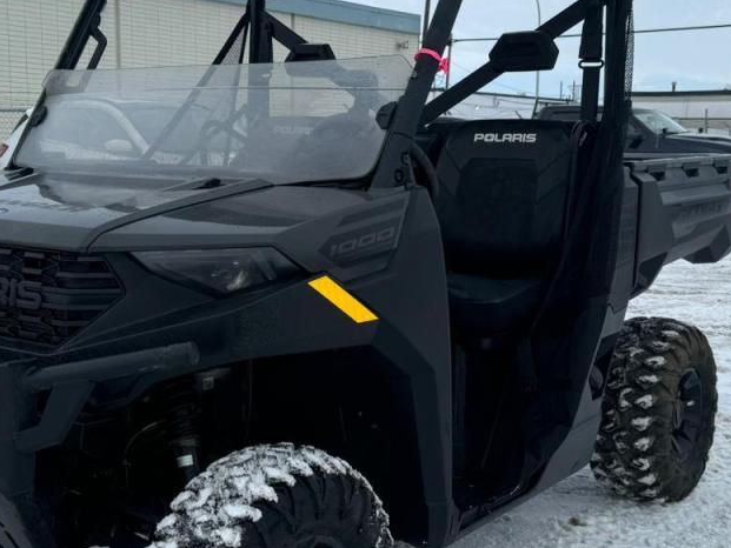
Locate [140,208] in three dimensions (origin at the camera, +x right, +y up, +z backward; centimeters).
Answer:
(-54, 16, -262)

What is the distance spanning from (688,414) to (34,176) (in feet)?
9.12

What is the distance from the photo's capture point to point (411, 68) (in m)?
2.92

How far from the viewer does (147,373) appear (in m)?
2.42

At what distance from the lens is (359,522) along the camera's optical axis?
2.69m

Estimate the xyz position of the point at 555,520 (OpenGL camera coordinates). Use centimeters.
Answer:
(72, -95, -427)

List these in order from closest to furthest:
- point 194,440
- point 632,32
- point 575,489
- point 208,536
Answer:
point 208,536 → point 194,440 → point 632,32 → point 575,489

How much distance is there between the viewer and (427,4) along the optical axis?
340 centimetres

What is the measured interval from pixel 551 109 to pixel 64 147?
1.74 metres

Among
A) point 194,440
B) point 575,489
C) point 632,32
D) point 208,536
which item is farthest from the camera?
point 575,489

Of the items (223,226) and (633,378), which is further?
(633,378)

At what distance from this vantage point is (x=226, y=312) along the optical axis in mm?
2463

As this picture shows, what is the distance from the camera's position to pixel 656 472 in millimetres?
4287

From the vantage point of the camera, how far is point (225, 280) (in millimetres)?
2479

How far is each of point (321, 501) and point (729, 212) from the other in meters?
3.21

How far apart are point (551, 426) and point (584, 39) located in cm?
135

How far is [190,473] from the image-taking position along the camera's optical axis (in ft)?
9.39

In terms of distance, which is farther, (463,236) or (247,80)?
(463,236)

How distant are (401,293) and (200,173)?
659 mm

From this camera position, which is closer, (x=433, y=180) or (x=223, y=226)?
(x=223, y=226)

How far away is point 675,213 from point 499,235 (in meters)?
0.96

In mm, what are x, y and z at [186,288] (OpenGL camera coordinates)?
(-400, -33, -2460)

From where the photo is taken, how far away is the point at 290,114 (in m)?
3.05
